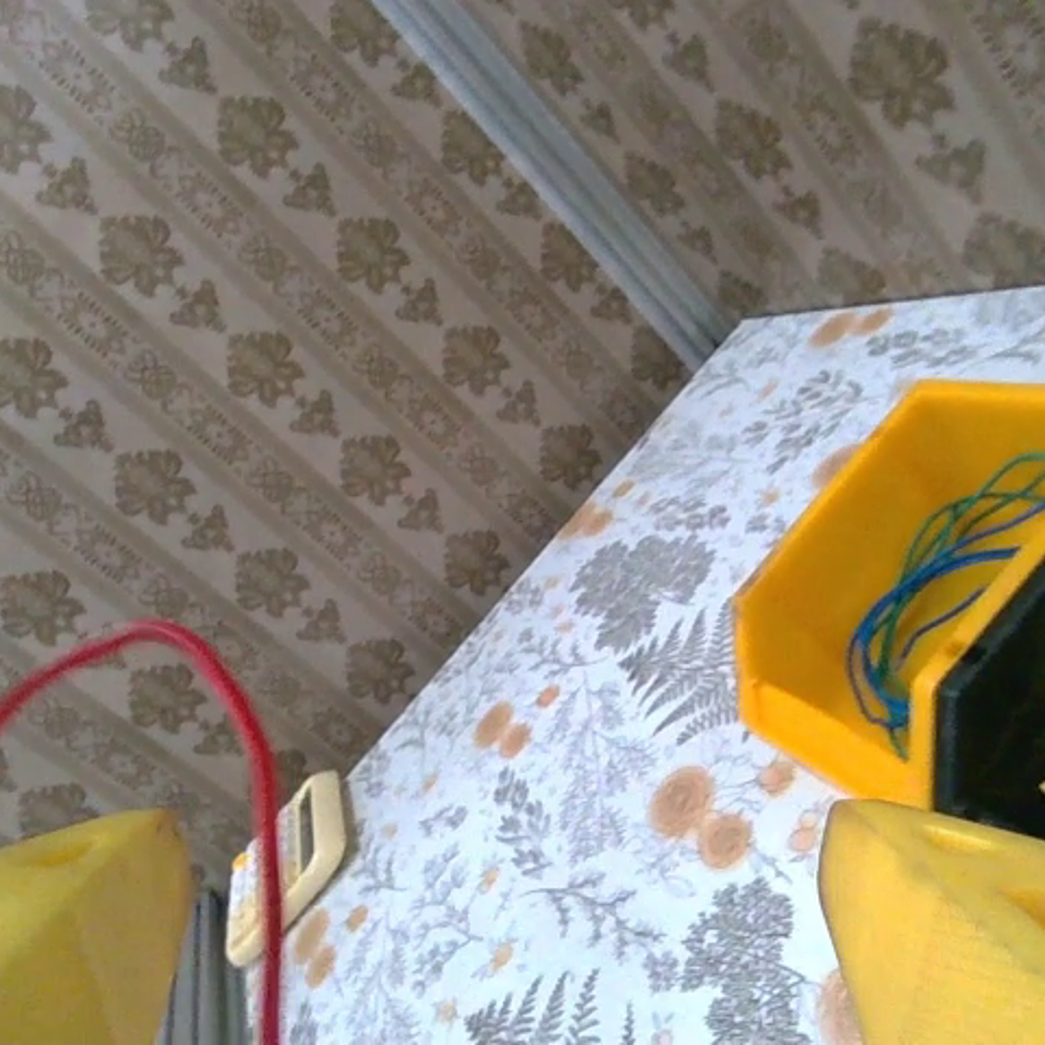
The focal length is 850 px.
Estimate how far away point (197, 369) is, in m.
0.739
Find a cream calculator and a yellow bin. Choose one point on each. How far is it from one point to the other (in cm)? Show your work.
Cream calculator: at (310, 832), depth ≈ 68.2 cm
Yellow bin: at (950, 434), depth ≈ 39.3 cm
Gap across the image ≈ 46.3 cm
Depth gap = 68.2 - 39.3 = 28.9 cm
Distance = √(gap across the image² + depth gap²) = √(46.3² + 28.9²) = 54.6 cm
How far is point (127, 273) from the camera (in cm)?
71.0
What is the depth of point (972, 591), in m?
0.384
